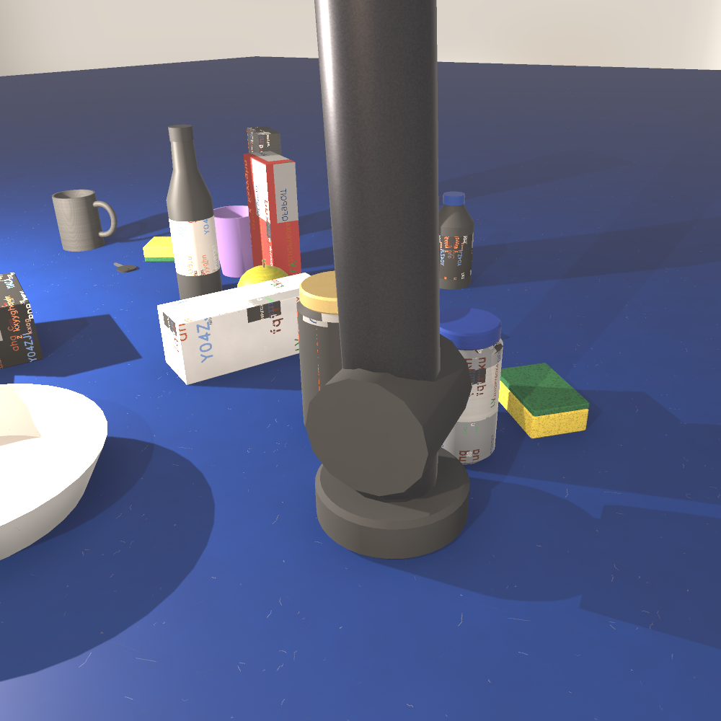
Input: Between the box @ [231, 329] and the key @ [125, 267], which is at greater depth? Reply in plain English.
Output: The key sits farther back.
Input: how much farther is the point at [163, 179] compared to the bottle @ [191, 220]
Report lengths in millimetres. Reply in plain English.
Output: That's about 791 mm.
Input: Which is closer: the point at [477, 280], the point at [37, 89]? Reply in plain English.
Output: The point at [477, 280] is nearer the lens.
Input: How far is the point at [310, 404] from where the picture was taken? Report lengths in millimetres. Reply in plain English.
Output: The depth is 486 mm.
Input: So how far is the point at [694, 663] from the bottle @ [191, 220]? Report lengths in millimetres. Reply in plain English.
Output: ~749 mm
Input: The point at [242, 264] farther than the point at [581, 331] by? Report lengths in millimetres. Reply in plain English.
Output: Close to 188 mm.
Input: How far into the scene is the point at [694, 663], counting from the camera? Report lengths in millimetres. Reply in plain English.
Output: 426 mm, roughly.
